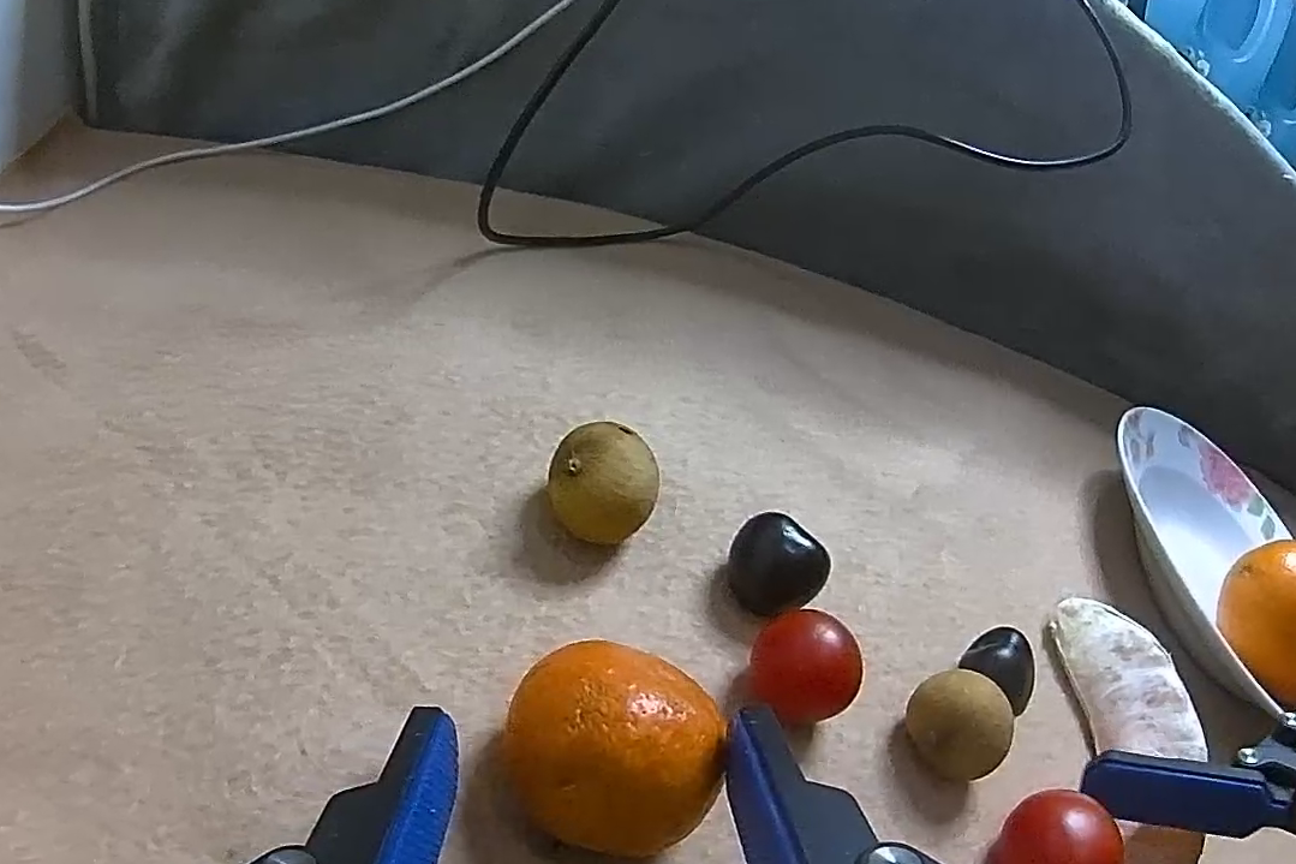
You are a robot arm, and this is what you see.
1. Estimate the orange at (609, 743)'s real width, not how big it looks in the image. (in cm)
3.7 centimeters
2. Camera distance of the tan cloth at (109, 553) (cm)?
13.4 centimeters
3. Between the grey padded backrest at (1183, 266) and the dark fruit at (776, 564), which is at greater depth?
the grey padded backrest
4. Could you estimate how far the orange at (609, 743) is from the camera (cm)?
11.3 centimeters
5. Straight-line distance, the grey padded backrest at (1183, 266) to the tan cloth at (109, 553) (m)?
0.465 meters
